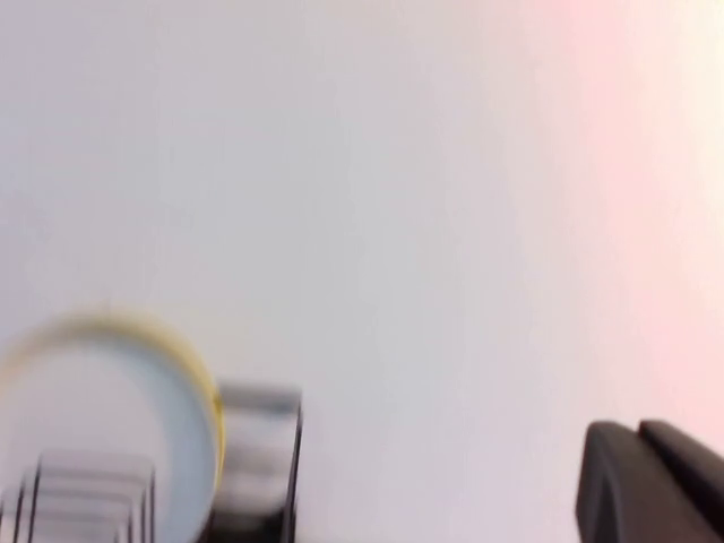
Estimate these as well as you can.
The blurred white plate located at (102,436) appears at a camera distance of 53.1 centimetres.
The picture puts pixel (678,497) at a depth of 8.8 centimetres.
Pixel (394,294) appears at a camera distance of 61.0 centimetres.
